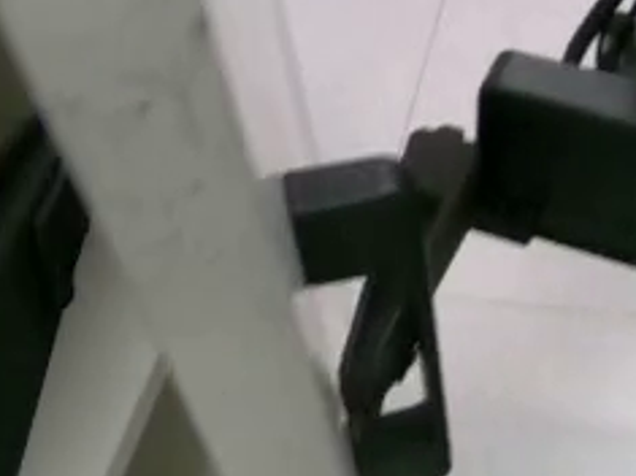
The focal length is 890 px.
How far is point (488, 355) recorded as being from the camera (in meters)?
0.891

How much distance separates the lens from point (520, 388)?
0.876 metres

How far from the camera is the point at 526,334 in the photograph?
89.4 cm

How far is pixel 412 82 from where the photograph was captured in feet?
3.774

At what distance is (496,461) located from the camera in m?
0.837

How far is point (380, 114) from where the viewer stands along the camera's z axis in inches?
44.79

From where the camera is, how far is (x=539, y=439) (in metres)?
0.842

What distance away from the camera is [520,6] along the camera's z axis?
1221 mm

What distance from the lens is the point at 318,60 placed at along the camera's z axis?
1.195 meters
